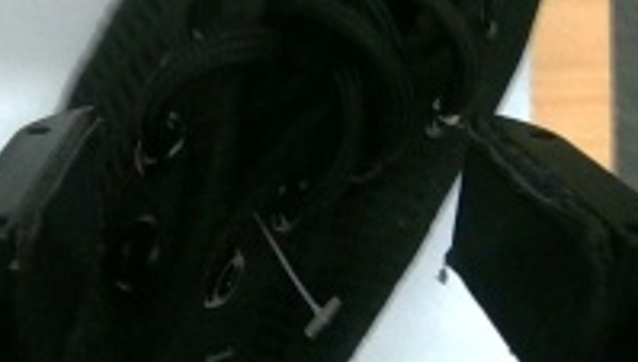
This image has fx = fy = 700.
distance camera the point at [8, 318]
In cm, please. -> Approximately 6.8 cm.
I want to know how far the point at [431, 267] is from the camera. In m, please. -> Approximately 0.211 m.
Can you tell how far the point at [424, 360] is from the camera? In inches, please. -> Approximately 8.3 in.
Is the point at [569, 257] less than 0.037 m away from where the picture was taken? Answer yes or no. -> No.
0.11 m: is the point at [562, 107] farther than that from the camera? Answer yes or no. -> Yes.
